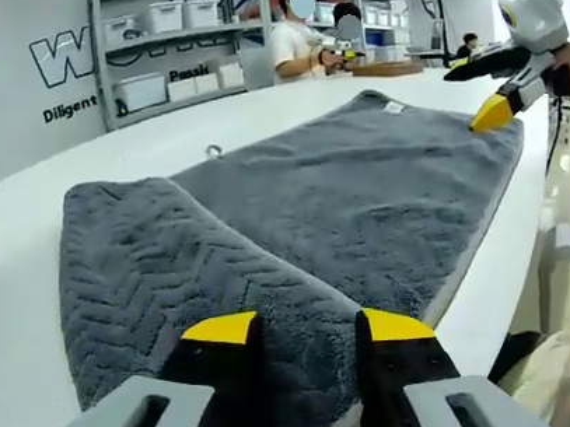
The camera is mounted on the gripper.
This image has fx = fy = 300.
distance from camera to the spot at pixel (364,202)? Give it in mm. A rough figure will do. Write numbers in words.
two hundred twenty-six millimetres
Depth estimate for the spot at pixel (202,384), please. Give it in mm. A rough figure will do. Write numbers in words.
seventy millimetres
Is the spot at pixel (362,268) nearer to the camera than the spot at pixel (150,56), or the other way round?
the spot at pixel (362,268)
